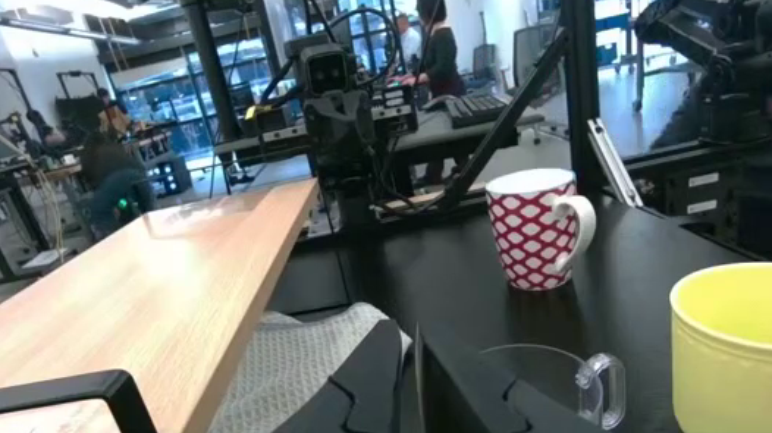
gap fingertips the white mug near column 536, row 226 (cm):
36.0
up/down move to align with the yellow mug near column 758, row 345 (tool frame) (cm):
down 4.9
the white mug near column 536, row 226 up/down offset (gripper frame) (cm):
down 6.3
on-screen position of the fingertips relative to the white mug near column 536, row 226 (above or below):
below
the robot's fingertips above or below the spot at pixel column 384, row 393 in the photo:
above
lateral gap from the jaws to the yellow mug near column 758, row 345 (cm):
right 16.1
